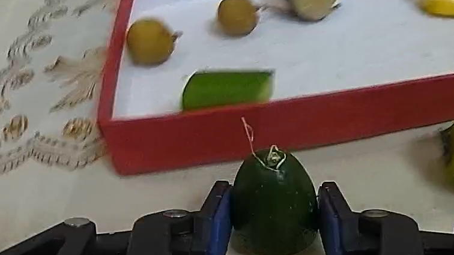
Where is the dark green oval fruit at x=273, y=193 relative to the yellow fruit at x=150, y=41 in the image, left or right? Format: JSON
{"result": "right"}
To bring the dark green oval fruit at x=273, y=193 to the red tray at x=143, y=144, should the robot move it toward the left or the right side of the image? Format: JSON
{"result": "left"}
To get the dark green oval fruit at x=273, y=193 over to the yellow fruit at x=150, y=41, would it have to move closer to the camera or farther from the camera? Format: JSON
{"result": "farther"}
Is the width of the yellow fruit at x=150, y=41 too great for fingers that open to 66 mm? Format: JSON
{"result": false}
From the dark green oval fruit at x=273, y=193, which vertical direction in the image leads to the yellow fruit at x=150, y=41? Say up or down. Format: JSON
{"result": "up"}
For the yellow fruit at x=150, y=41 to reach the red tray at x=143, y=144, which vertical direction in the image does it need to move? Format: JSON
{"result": "down"}
